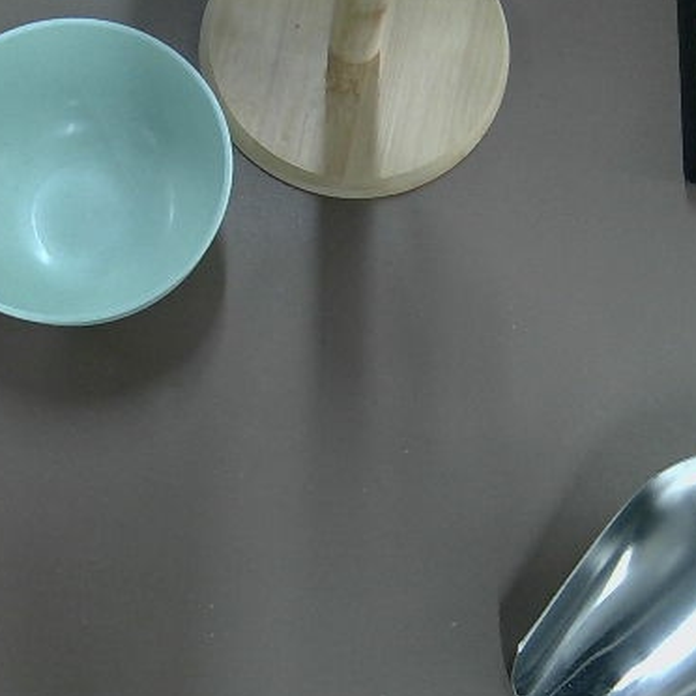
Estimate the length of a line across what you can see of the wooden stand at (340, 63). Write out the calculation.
Physical size ≈ 14.7 cm
Opposite edges: (203, 63), (507, 63)
Size in pixels = 507 - 203 = 304 px
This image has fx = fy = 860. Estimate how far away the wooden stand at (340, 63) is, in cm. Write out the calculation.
Depth = focal length × physical size / size in pixels = 860 × 14.7 / 304 = 41.6 cm
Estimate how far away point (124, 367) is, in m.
0.398
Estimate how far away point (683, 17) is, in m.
0.428
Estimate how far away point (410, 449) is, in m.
0.392
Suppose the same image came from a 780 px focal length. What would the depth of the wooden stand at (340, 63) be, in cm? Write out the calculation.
Depth = focal length × physical size / size in pixels = 780 × 14.7 / 304 = 37.7 cm
